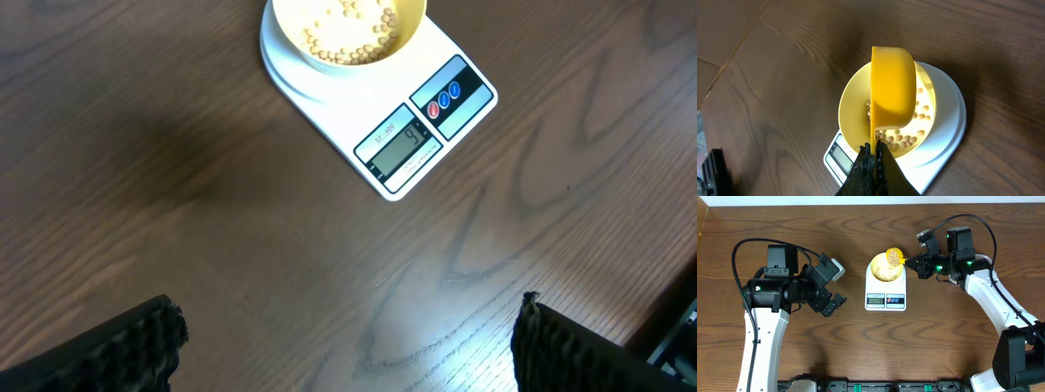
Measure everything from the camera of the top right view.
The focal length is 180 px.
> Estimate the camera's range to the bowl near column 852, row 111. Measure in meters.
0.233 meters
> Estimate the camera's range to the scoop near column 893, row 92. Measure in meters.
0.102 meters
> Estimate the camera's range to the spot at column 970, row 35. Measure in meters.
0.256 meters
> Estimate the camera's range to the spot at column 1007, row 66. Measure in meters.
0.220 meters
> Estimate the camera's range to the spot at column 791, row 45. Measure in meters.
0.512 meters
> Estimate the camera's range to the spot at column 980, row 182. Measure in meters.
0.196 meters
